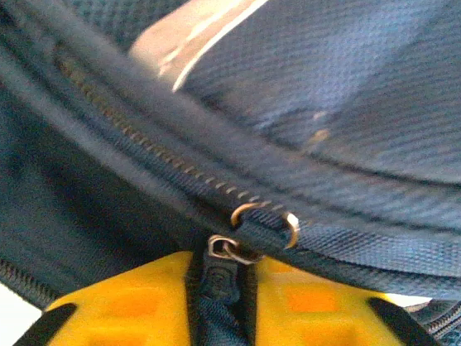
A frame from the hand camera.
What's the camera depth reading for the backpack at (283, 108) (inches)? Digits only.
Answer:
2.5
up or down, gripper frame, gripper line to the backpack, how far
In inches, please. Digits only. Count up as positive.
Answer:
2.0
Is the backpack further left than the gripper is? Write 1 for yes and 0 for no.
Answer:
0
